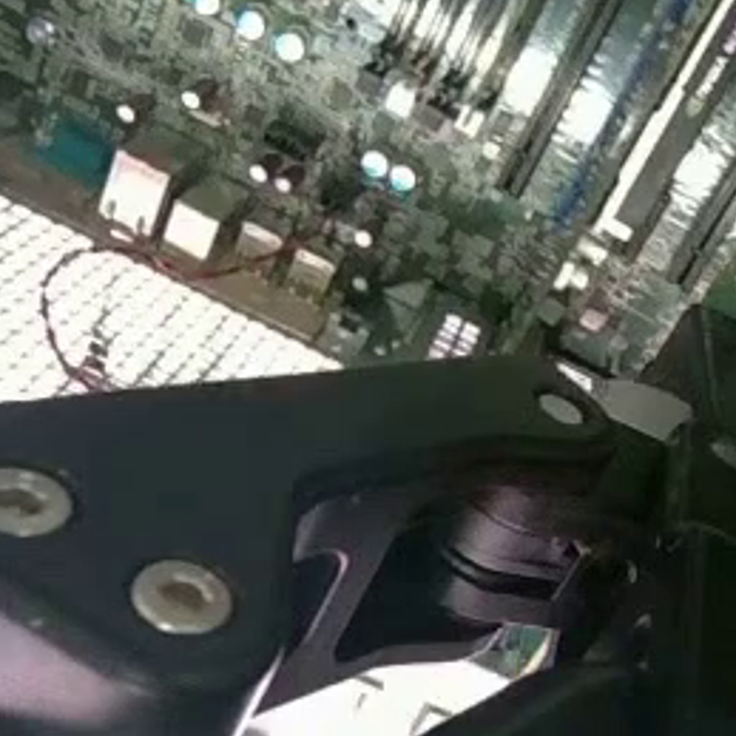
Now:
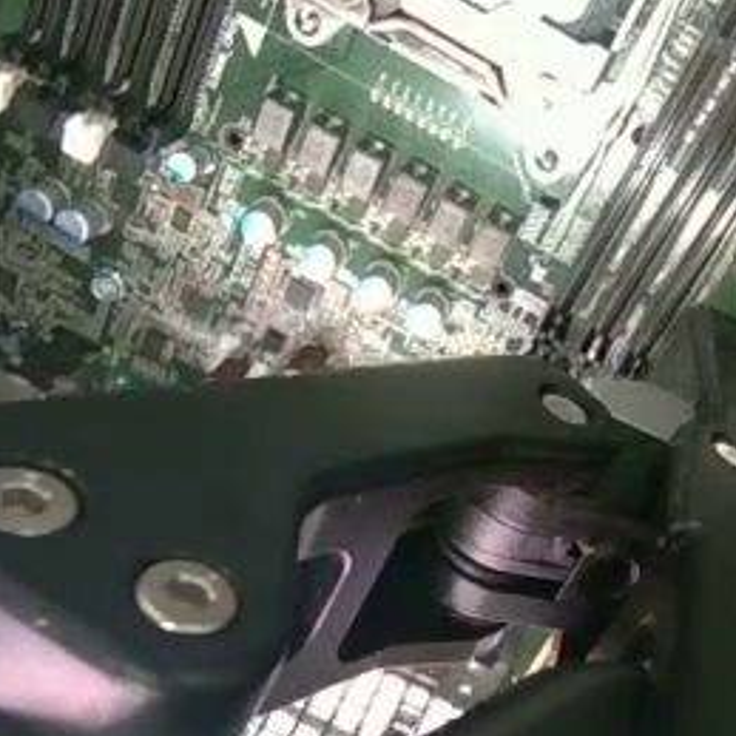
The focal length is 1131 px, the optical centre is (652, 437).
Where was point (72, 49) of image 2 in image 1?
out of view
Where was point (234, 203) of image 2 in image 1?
out of view
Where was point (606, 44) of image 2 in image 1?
out of view
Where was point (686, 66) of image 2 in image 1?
out of view
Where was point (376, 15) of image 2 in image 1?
out of view
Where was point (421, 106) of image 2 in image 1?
out of view
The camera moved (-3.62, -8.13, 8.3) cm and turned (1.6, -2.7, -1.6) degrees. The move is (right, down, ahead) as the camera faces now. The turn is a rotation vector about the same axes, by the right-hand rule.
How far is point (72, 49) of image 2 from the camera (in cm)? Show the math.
Match in image 1: out of view, so can't triangulate
Estimated depth ~ 23.4 cm
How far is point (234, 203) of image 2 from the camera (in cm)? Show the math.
Match in image 1: out of view, so can't triangulate
Estimated depth ~ 25.2 cm
